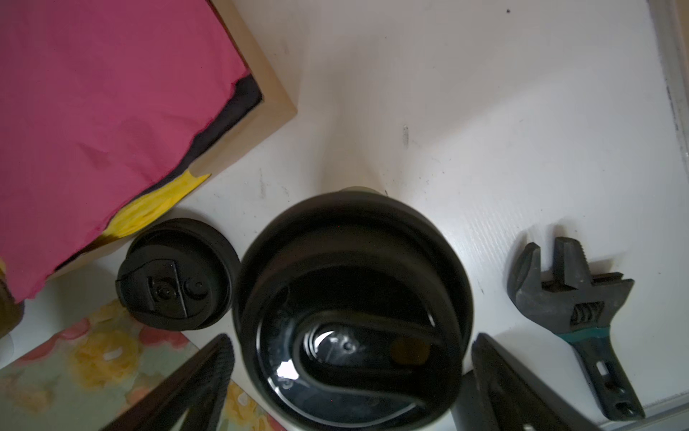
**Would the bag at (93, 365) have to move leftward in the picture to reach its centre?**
no

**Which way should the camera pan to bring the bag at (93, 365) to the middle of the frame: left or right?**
left

